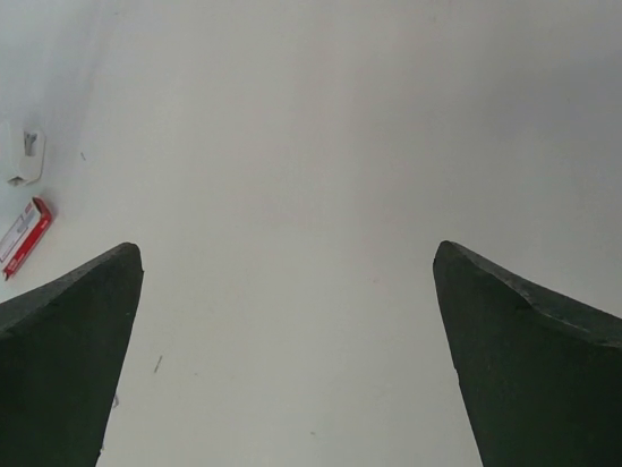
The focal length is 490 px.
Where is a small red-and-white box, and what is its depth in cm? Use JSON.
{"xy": [17, 245], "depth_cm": 47.2}
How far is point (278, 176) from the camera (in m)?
0.353
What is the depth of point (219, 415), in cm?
31.3
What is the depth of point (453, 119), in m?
0.303
